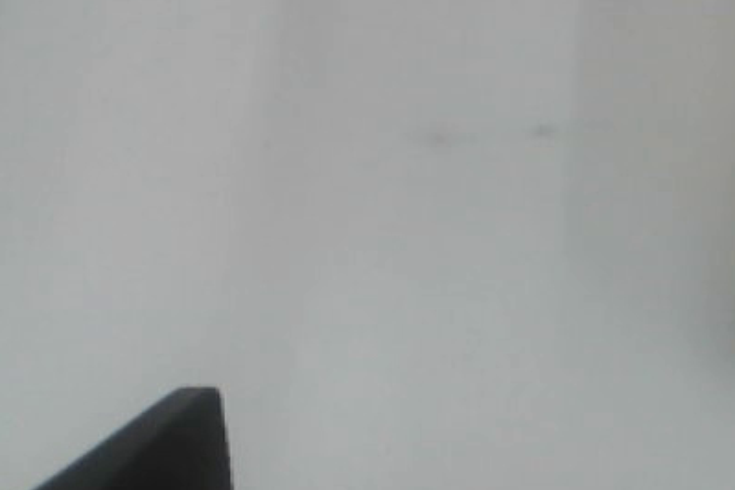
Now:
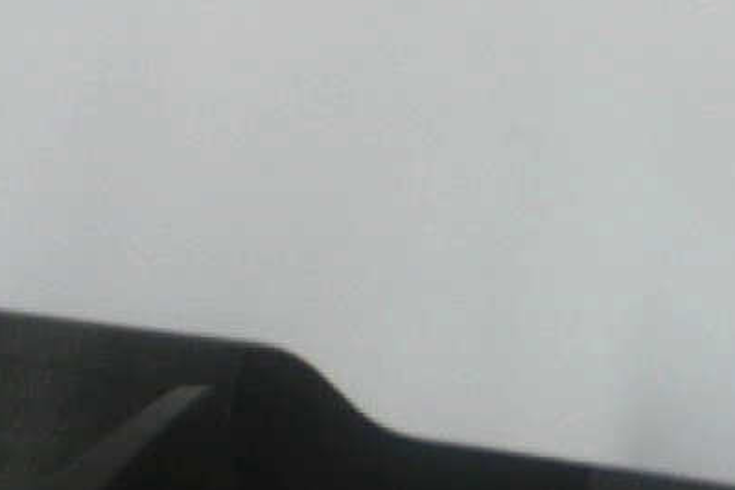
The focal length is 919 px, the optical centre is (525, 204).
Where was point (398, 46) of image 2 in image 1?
out of view
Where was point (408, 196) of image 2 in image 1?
out of view
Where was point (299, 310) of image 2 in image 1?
out of view
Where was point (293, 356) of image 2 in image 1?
out of view
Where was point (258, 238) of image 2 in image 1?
out of view
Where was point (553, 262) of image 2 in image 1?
out of view
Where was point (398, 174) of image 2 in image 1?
out of view
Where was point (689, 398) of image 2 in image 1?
out of view
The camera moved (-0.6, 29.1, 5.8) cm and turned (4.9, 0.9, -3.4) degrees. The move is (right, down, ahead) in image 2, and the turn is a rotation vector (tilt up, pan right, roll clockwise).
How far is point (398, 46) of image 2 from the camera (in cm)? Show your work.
Match in image 1: out of view, so can't triangulate
Depth by eye ≈ 37.2 cm
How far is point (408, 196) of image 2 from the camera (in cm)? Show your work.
Match in image 1: out of view, so can't triangulate
Depth by eye ≈ 35.6 cm
